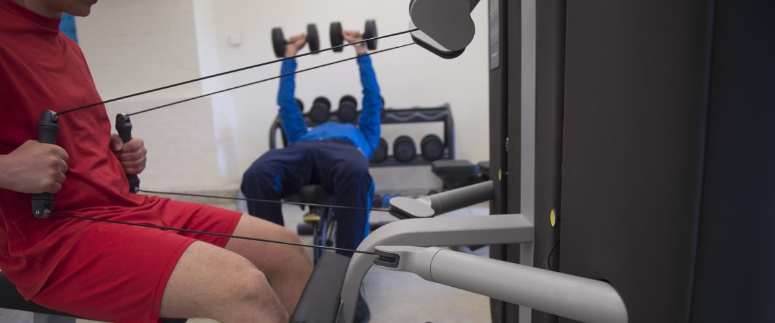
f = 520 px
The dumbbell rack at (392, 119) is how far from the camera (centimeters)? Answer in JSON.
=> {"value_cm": 424.2}
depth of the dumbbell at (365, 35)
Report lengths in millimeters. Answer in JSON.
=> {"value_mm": 2785}
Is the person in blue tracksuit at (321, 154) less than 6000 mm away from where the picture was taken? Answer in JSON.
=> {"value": true}
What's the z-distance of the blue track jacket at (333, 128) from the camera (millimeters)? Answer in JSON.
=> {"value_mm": 3123}
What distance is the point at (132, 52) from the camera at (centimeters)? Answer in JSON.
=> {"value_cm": 402.6}
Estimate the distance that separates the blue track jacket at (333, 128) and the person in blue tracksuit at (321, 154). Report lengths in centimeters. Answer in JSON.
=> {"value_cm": 56.1}
